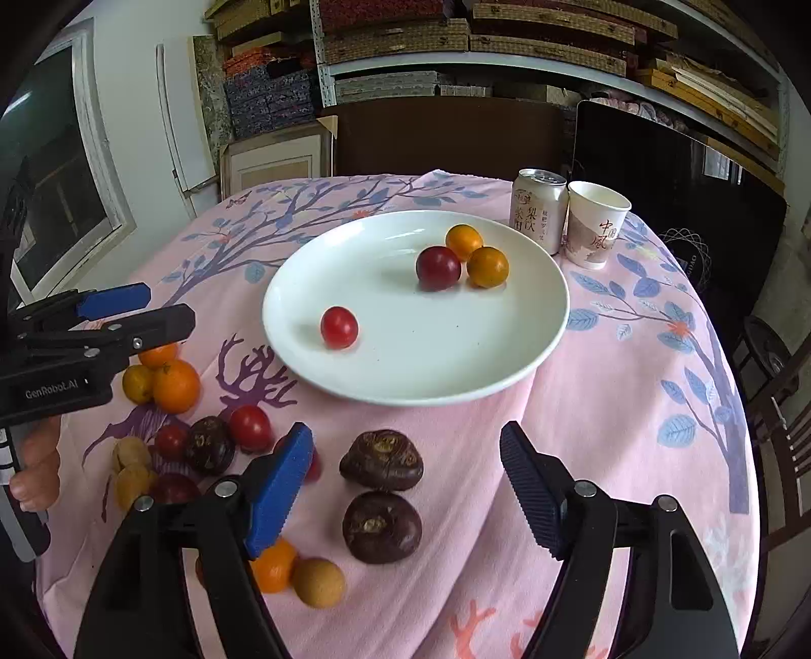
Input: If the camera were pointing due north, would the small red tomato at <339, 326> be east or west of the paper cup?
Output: West
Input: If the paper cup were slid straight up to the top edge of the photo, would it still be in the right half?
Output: Yes
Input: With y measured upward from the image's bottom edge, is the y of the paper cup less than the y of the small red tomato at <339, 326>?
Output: No
